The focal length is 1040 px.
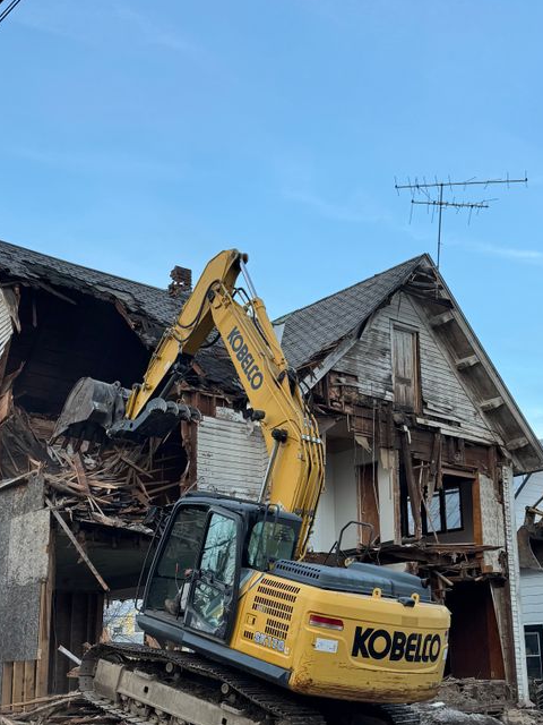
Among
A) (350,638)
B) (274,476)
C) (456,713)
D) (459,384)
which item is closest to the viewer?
(350,638)

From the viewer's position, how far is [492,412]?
20.5 metres

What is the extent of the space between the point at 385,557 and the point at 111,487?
199 inches

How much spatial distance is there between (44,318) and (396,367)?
6367 mm

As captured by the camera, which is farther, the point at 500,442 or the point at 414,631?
the point at 500,442

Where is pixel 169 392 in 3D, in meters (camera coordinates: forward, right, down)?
(15.43, -1.50, 0.45)

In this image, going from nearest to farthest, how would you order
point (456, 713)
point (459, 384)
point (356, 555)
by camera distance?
1. point (456, 713)
2. point (356, 555)
3. point (459, 384)

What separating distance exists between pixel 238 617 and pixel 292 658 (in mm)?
984

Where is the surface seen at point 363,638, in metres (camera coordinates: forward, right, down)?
(9.48, 0.86, 2.57)

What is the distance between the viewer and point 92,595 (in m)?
20.1

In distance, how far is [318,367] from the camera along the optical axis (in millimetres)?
17764

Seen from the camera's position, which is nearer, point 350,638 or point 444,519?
point 350,638

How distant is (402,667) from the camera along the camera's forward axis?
977 cm

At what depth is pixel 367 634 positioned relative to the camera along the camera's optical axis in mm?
9507

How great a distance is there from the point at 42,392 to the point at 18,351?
92 cm

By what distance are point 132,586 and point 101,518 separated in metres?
6.49

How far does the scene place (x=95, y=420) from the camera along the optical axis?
619 inches

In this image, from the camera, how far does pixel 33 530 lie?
49.5ft

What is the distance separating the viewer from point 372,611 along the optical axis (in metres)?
9.57

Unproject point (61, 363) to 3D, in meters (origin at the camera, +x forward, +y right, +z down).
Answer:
(18.68, -3.70, 0.03)

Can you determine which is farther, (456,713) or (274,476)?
(456,713)

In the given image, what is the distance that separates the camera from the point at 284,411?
1159 centimetres

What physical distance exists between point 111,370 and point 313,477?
8.80 metres
